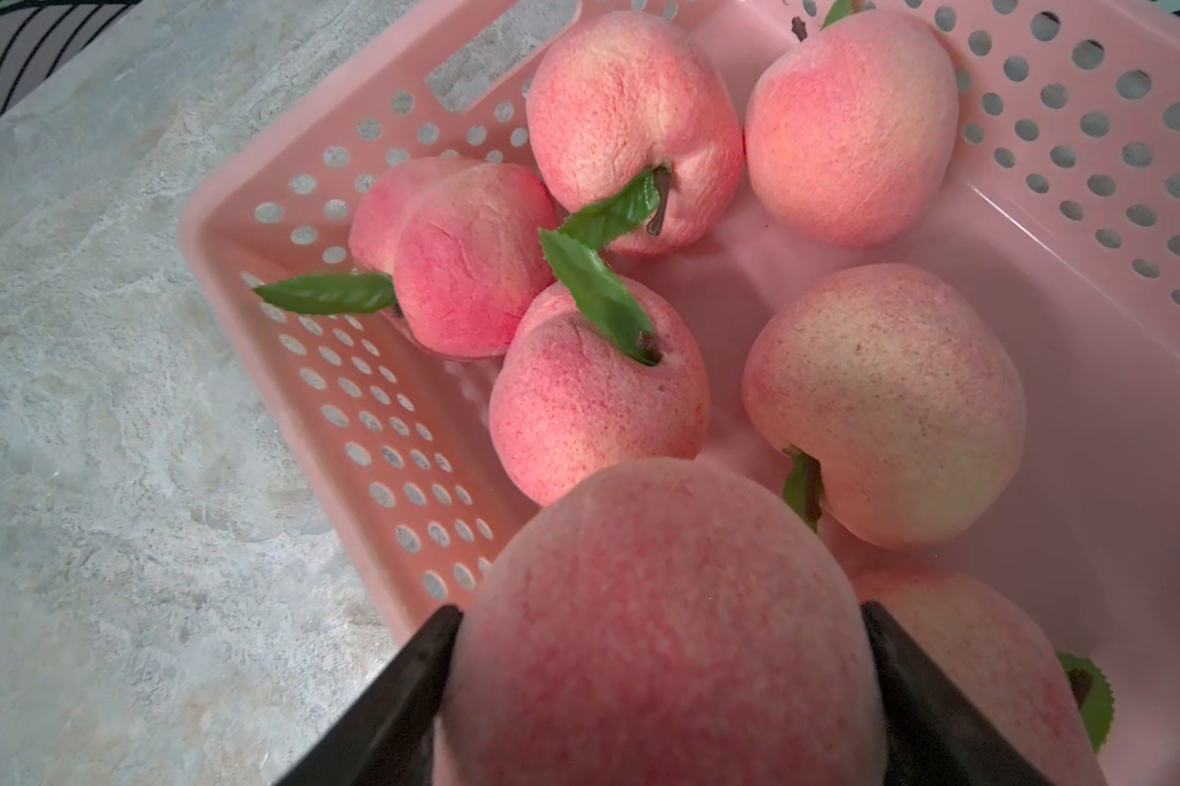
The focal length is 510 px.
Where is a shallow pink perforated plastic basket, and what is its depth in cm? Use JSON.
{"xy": [1138, 227], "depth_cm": 16.9}
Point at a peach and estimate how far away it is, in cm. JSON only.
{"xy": [667, 662], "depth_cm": 6.8}
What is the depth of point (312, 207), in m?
0.18
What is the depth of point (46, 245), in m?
0.29
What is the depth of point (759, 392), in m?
0.16
